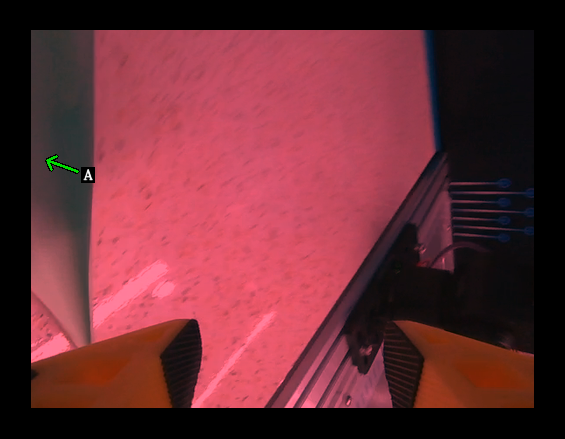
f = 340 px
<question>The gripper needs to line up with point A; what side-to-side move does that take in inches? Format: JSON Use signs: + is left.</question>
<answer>{"left_in": 3.6}</answer>
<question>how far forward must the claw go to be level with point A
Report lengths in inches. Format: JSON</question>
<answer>{"estimate_in": 2.0}</answer>
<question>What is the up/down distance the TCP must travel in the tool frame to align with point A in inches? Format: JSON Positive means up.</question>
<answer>{"up_in": 1.3}</answer>
